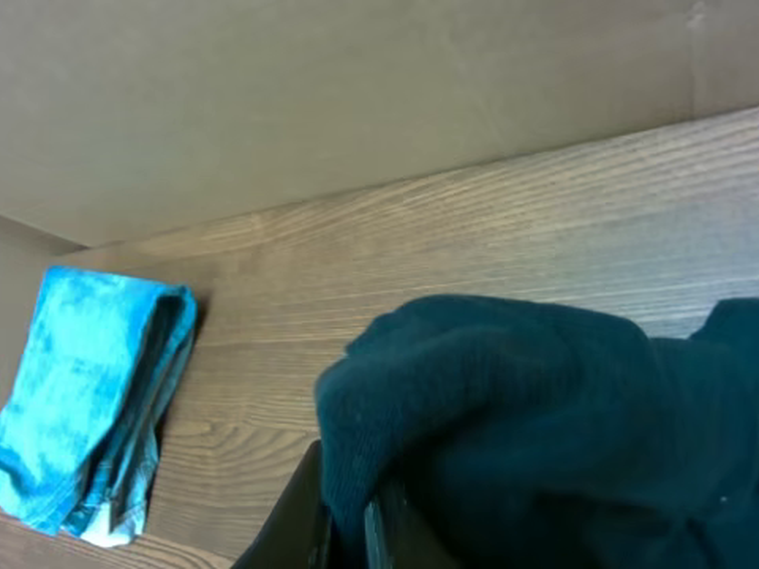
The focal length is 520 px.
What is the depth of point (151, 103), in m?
0.447
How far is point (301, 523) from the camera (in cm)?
6.3
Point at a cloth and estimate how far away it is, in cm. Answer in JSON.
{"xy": [62, 460], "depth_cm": 51.4}
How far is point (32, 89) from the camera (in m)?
0.440
